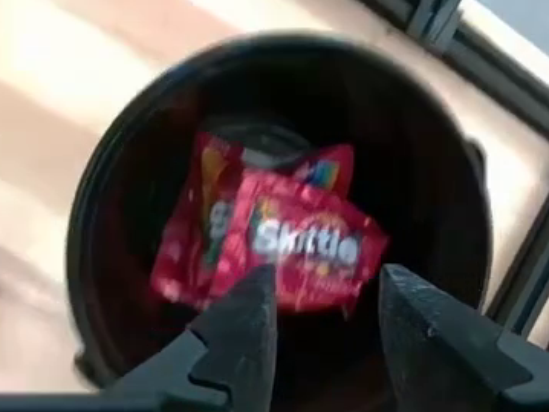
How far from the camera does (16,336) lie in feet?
0.852

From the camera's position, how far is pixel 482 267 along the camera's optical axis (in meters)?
0.181

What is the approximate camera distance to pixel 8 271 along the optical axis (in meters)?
0.257

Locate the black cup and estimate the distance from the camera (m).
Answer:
(112, 212), 0.176 m

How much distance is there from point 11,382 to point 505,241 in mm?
294

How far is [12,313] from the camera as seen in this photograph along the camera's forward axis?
0.848 ft

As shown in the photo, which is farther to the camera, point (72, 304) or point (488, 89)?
point (488, 89)

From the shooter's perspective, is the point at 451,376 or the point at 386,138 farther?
the point at 386,138

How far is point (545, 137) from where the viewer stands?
1.009 feet

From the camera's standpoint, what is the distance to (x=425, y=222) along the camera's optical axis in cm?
21.1

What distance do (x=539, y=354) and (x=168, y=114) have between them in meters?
0.143

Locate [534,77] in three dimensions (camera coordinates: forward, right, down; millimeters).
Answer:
(292, 156, -77)

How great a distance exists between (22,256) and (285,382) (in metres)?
0.149

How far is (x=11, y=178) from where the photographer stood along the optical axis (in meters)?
0.255

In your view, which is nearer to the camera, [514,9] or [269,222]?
[269,222]

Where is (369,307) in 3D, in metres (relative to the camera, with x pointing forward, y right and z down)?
(0.239, 0.046, 0.049)

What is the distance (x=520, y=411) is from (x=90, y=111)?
251mm

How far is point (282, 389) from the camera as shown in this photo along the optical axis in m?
0.208
